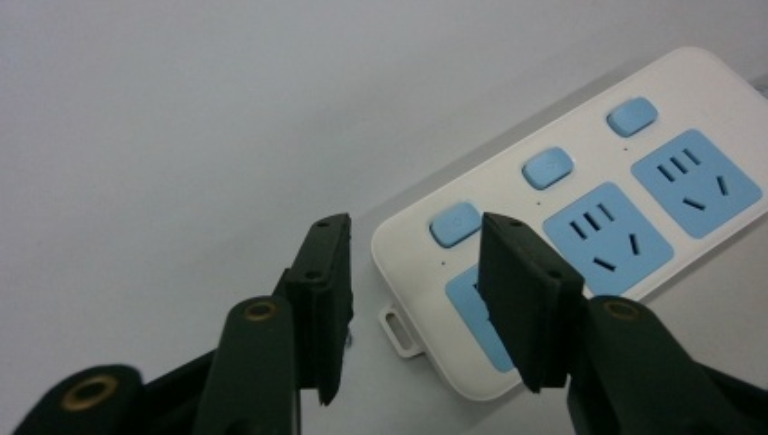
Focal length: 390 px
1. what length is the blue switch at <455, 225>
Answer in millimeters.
approximately 18 millimeters
